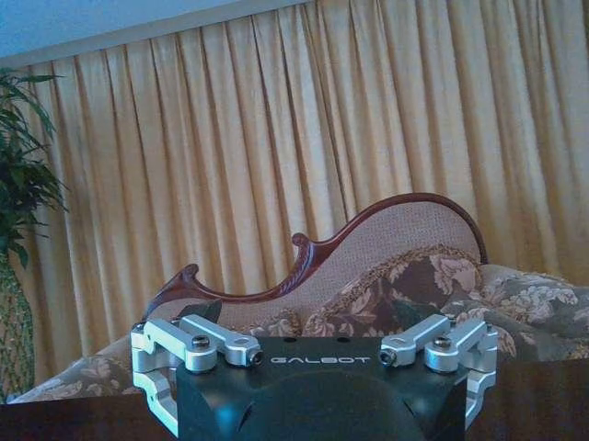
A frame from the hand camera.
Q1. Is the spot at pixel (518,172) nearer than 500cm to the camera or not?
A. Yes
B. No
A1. A

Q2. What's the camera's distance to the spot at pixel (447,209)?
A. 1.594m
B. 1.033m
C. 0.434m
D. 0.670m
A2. A

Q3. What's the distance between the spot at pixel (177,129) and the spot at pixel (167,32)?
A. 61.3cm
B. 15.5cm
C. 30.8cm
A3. A

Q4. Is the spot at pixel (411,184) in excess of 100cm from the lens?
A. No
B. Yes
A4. B

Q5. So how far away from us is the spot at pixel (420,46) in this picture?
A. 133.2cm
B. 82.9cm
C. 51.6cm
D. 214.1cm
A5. D

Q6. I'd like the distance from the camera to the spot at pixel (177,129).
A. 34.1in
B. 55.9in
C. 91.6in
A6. C

